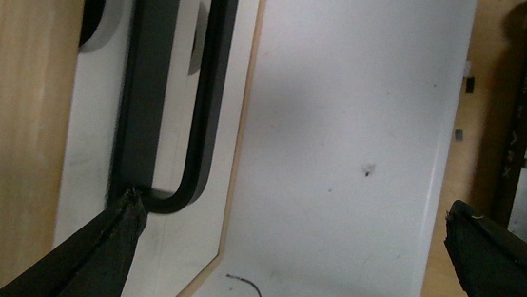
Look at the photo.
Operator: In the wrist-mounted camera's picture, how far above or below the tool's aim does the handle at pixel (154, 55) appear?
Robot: 1.5cm up.
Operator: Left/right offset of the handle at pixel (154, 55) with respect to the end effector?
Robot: 4.8cm left.
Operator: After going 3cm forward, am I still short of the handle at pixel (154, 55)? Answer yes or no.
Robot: Yes.
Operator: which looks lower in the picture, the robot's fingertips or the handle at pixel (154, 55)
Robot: The robot's fingertips.
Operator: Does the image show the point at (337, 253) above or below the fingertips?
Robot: Below.
